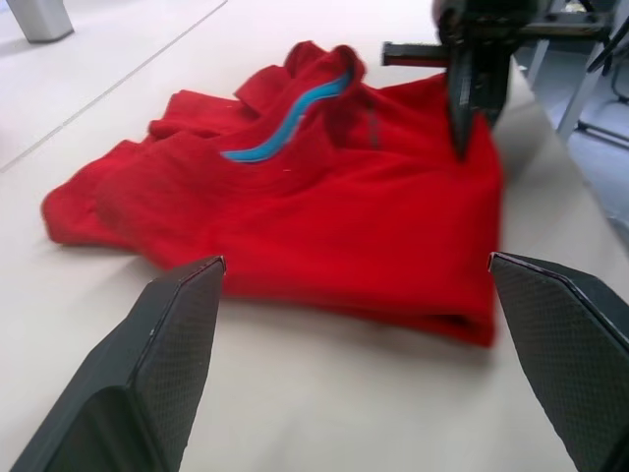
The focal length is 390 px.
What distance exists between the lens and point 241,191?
0.705 feet

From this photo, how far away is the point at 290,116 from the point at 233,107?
0.08 meters

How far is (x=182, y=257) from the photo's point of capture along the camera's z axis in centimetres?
18.1

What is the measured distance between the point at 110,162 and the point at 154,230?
0.10 meters

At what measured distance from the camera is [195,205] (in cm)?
21.1

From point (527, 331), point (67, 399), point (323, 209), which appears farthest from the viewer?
point (323, 209)

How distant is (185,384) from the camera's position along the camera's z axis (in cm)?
7.2

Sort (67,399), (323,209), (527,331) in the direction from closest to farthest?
(67,399) < (527,331) < (323,209)

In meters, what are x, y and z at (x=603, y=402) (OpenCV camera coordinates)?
(0.048, 0.027, 0.063)

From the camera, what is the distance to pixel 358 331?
6.47 inches

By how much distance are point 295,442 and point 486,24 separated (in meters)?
0.23

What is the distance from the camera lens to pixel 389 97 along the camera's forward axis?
28.5 centimetres

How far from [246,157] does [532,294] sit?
19.5 cm

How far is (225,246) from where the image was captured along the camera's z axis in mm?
180

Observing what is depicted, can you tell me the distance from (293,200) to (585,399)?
16.3 cm

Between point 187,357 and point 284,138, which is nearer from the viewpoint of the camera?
point 187,357

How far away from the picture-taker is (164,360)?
2.53 inches

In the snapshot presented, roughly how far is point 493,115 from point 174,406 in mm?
239

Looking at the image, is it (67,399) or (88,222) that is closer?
(67,399)

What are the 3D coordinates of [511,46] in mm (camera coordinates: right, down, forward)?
(115, -109, 222)

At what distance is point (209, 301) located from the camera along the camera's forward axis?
91mm

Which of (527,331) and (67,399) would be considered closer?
(67,399)

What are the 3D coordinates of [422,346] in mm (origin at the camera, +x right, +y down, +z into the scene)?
(44, 45, 156)
